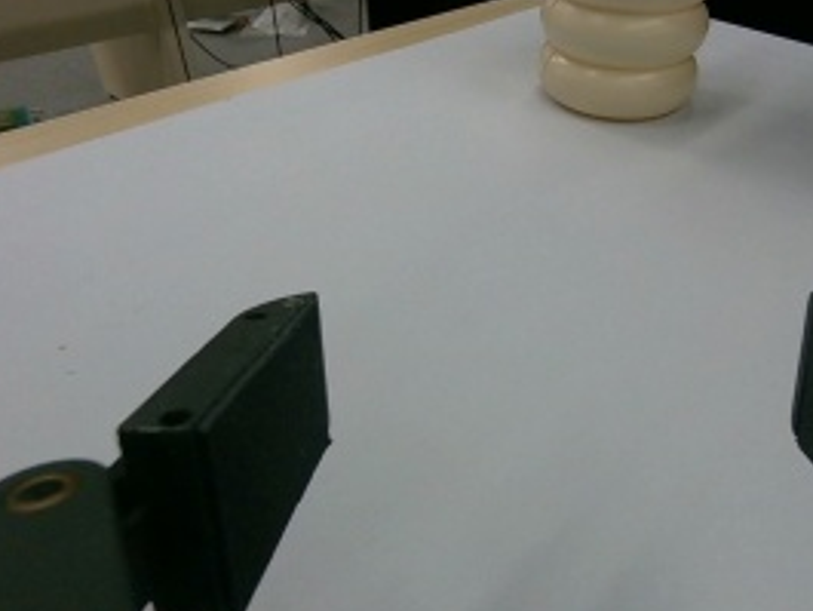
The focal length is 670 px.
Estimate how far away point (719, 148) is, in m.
0.402
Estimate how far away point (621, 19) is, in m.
0.377
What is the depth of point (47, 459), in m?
0.201
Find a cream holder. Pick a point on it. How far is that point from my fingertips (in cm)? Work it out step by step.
Where the fingertips would meet: pixel (566, 330), depth ≈ 11.4 cm
Cream holder: pixel (624, 13), depth ≈ 37.5 cm
Forward = object depth − fingertip depth = 37.5 − 11.4 = 26.1 cm
Right of the fingertips ≈ 5.5 cm
Down from the fingertips ≈ -16.1 cm
Straight-line distance = √(forward² + right² + down²) = √(26.1² + 5.5² + (-16.1)²) = 31.2 cm
